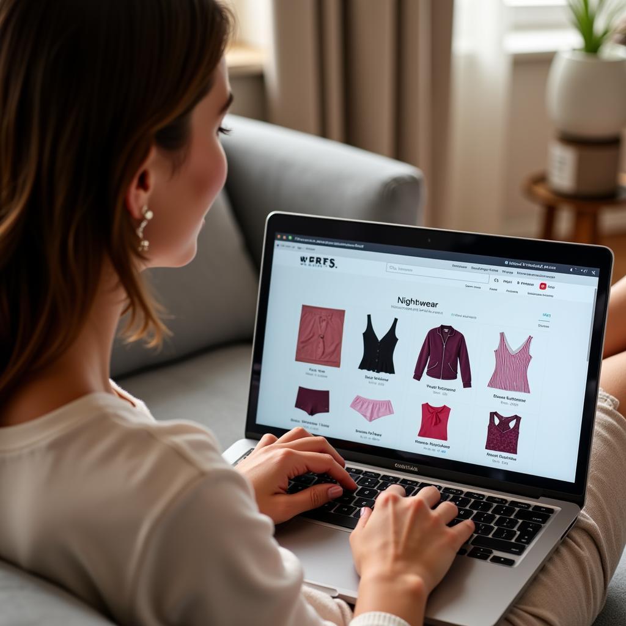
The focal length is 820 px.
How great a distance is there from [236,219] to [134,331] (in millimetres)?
440

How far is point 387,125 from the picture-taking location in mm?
2379

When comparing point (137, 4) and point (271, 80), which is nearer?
point (137, 4)

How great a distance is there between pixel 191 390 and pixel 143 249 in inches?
32.3

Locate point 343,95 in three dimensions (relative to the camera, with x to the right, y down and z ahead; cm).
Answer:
(9, -64, 241)

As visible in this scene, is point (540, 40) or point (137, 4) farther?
point (540, 40)

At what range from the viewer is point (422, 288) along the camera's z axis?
3.02 ft

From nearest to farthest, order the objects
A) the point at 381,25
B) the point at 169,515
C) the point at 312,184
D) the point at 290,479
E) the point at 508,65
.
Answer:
the point at 169,515 → the point at 290,479 → the point at 312,184 → the point at 381,25 → the point at 508,65

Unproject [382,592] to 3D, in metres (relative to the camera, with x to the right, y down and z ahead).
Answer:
(0.06, 0.23, 0.67)

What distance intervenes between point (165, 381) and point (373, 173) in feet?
1.73

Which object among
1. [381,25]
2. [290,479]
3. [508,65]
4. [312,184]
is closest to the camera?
[290,479]

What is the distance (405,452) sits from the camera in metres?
0.93

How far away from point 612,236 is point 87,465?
10.4 feet

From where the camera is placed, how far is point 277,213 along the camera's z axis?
3.19 feet

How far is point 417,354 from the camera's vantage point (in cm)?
92

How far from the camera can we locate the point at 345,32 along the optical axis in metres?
2.36

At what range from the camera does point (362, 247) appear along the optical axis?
0.95m

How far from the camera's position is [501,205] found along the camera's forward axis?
10.5ft

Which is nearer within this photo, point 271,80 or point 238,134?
point 238,134

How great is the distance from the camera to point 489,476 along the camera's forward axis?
0.89 m

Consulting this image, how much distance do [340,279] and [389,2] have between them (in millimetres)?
1547

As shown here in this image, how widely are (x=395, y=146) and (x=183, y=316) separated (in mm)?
1251

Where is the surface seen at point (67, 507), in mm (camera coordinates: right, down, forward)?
(-160, 127, 537)
